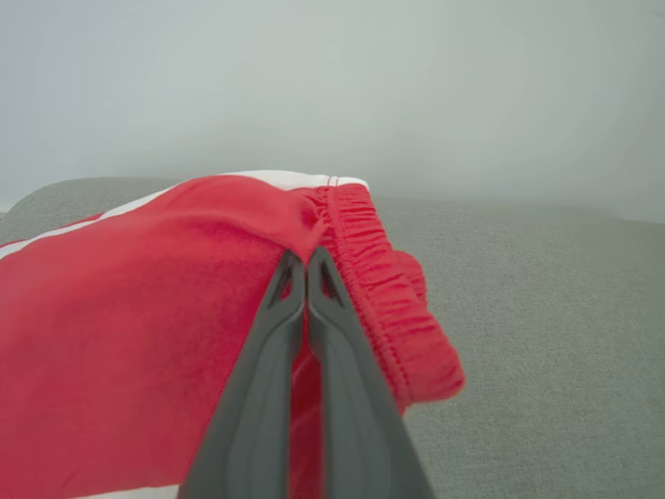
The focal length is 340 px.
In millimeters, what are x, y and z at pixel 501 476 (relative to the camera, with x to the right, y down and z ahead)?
(107, 145, 229)

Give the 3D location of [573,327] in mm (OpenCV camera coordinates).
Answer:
(197, 64, 301)

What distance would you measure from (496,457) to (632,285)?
222 mm

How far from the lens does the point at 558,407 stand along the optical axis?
0.856 feet

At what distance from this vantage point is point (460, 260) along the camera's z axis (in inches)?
13.12

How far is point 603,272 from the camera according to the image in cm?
34.4

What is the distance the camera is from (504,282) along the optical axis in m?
0.323

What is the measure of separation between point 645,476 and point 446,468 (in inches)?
5.46

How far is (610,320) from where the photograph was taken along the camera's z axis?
30.9 centimetres

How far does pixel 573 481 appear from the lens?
235mm

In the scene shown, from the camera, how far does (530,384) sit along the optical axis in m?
0.268

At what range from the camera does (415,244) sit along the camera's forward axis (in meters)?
0.338

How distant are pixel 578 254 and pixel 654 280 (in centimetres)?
6.8

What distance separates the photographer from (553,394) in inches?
10.48

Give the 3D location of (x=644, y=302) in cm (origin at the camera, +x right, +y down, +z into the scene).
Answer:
(27.6, 4.7, 32.5)

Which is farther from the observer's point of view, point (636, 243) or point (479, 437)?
point (636, 243)

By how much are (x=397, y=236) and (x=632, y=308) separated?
209 mm

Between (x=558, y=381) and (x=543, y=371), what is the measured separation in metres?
0.012
